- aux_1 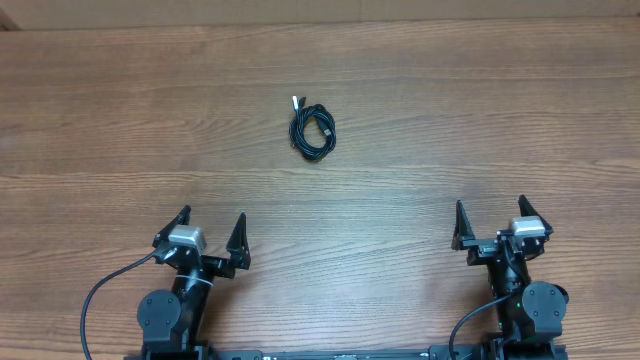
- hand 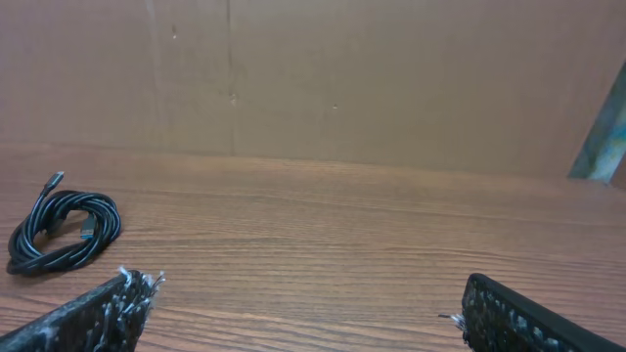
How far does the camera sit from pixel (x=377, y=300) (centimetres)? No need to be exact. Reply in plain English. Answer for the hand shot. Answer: It's about 32 cm away.
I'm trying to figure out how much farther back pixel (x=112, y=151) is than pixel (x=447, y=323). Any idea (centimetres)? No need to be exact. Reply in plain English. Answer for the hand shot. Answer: by 33 cm
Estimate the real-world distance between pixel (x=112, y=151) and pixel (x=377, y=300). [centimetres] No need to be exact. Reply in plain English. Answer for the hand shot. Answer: Around 58 cm.
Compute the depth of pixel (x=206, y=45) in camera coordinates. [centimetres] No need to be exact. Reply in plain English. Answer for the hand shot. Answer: Around 56 cm.
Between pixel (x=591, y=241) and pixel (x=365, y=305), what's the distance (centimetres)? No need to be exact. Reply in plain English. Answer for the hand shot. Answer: That's roughly 35 cm.
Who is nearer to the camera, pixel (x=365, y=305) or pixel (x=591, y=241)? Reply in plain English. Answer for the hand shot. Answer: Pixel (x=365, y=305) is nearer the lens.
